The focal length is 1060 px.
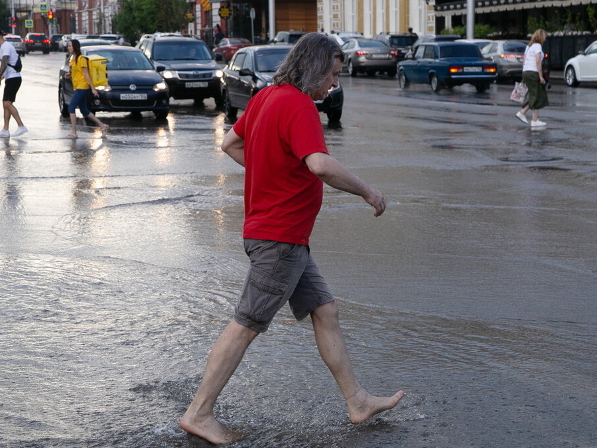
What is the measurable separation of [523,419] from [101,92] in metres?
17.8

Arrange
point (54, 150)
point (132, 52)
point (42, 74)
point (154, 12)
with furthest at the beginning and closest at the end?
point (154, 12), point (42, 74), point (132, 52), point (54, 150)

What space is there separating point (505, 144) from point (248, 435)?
1221cm

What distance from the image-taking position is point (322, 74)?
4.08m

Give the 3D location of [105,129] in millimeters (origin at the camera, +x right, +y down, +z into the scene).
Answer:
(-3268, -1592, 17912)

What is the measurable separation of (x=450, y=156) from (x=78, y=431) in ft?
34.6

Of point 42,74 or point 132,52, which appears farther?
point 42,74

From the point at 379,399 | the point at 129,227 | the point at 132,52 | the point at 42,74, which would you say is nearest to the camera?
the point at 379,399

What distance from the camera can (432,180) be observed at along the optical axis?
11.8 m

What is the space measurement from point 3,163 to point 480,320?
9277 millimetres

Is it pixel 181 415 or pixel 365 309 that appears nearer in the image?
pixel 181 415

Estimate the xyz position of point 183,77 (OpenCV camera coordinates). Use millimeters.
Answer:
(-2720, -3450, 25052)

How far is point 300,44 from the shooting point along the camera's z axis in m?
4.09

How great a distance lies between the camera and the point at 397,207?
9.91 metres

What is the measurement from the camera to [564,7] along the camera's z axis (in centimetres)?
4604

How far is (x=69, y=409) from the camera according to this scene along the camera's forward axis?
451 cm

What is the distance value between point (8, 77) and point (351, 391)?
1399 centimetres

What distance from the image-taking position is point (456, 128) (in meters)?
18.7

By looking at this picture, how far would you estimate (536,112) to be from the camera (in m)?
18.4

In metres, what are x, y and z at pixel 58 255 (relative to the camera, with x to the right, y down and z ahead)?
(-1.74, 0.23, 7.68)

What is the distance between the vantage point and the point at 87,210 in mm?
9824

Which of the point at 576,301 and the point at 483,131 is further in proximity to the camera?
the point at 483,131

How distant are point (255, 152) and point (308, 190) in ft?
0.84
